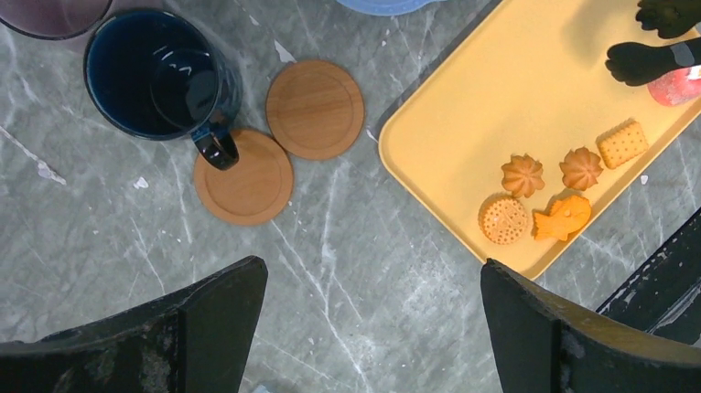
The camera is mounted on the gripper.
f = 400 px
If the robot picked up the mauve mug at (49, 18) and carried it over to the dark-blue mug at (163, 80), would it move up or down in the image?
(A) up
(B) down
B
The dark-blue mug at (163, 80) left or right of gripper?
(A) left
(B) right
A
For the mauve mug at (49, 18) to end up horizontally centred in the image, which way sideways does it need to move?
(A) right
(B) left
A
